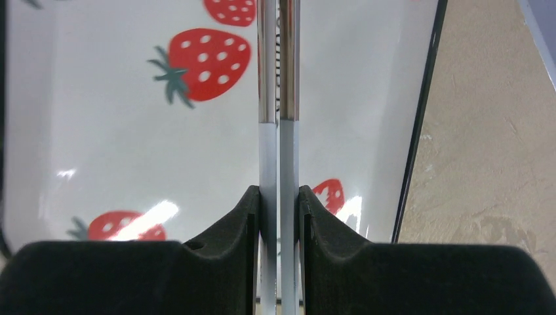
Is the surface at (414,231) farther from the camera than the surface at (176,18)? Yes
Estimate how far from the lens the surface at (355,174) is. I'd estimate 20.9 cm.
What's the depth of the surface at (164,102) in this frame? Roughly 18.7 cm.
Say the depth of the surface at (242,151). About 19.7 cm from the camera.
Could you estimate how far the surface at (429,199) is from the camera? Depth: 22.3 cm.
